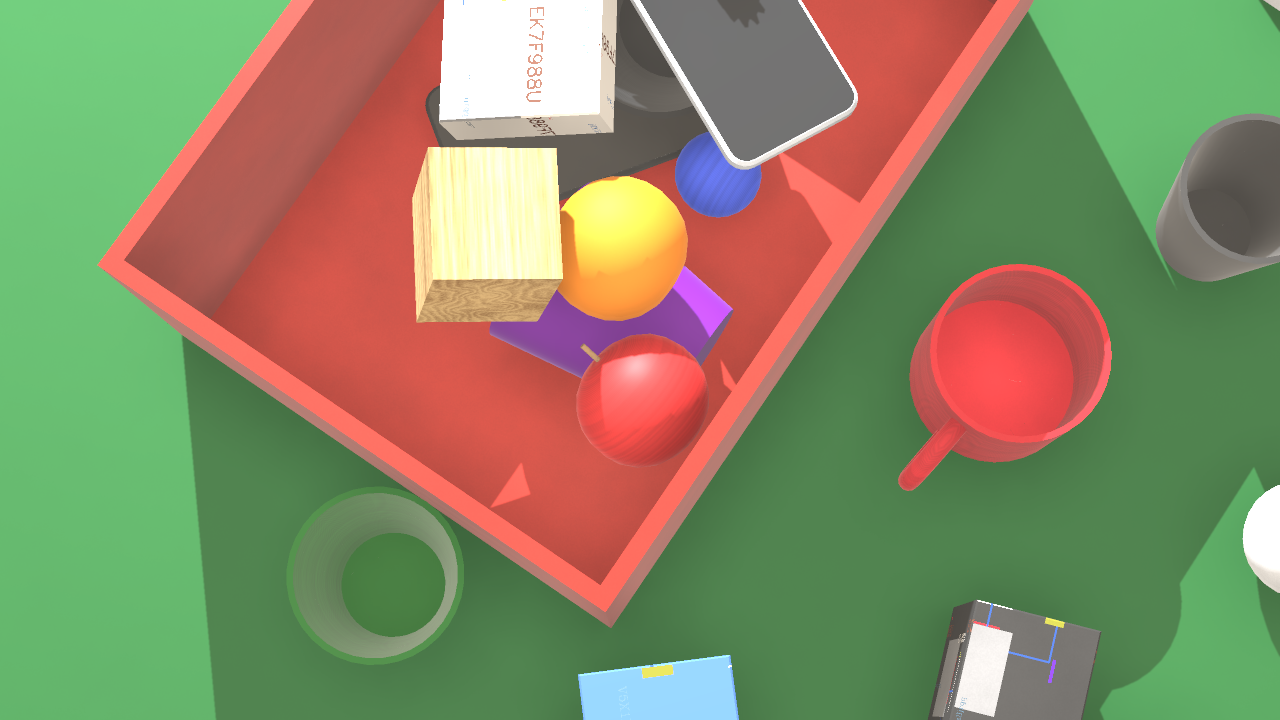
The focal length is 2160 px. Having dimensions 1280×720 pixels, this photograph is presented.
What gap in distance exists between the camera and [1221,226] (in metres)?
1.086

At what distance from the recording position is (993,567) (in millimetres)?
1062

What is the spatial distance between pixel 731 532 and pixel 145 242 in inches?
12.69

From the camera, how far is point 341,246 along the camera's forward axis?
1.085 metres

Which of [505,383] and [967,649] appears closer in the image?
[967,649]

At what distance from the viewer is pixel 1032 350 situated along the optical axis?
3.529 feet

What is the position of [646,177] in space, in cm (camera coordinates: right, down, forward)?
(0.3, -9.2, 109.1)

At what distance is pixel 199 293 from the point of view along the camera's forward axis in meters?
1.038

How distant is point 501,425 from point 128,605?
203mm

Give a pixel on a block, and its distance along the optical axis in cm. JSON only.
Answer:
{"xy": [486, 234], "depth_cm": 91.5}

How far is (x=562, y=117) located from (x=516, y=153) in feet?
0.110

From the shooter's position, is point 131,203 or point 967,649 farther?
point 131,203

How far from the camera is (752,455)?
1.071m

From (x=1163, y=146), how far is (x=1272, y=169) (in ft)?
0.231

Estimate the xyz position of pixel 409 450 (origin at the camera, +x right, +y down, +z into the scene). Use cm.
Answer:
(-11.4, 4.5, 106.9)

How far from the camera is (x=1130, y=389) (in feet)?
3.532

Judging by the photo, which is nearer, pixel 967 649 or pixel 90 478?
pixel 967 649

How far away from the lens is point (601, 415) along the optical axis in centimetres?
95.3
